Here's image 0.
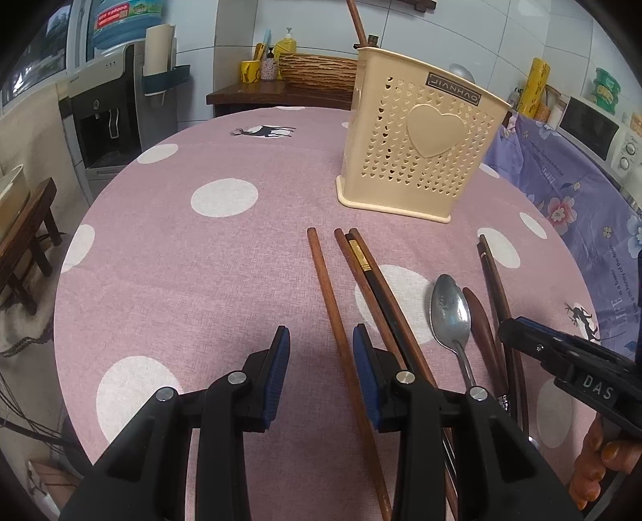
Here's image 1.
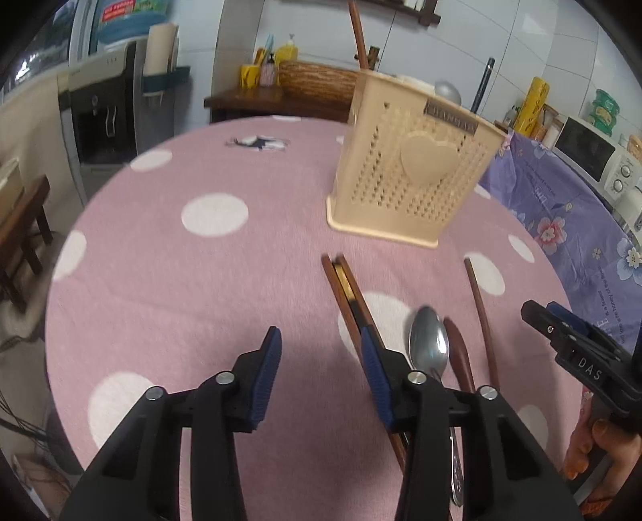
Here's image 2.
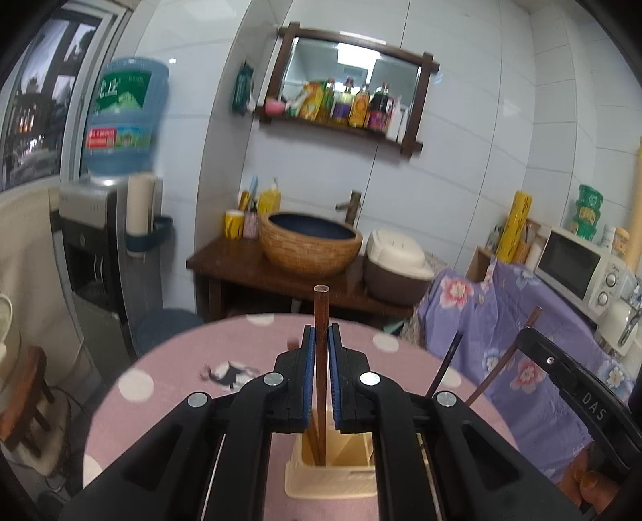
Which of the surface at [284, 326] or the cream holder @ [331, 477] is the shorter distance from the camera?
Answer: cream holder @ [331, 477]
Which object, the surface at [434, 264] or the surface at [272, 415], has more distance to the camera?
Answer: surface at [434, 264]
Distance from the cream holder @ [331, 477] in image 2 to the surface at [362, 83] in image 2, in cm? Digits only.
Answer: 129.1
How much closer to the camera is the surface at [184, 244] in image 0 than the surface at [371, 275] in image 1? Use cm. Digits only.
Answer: 3.7
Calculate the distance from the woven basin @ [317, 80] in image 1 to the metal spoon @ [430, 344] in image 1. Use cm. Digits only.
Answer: 78.6
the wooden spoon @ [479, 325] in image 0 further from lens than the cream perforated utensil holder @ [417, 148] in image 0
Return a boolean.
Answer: False
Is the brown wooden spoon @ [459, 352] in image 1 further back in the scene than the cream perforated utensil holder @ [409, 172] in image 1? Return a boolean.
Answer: False
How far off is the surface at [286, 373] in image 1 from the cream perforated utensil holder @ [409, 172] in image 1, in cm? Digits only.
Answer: 18.6
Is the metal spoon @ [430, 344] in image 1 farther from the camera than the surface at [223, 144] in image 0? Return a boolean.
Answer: False
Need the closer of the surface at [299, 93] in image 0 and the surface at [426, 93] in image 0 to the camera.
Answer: surface at [426, 93] in image 0
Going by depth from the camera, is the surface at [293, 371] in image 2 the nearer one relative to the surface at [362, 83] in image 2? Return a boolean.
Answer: True
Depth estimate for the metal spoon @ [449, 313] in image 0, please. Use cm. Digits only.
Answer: 15.2
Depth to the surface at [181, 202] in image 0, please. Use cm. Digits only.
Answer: 21.4
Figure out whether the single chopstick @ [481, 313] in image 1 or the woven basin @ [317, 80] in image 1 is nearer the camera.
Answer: single chopstick
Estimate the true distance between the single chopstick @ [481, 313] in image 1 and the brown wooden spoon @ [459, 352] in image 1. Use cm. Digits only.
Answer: 7.4
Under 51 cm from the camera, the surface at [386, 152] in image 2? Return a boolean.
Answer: False
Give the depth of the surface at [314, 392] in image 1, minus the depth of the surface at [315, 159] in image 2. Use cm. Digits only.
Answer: -90.3
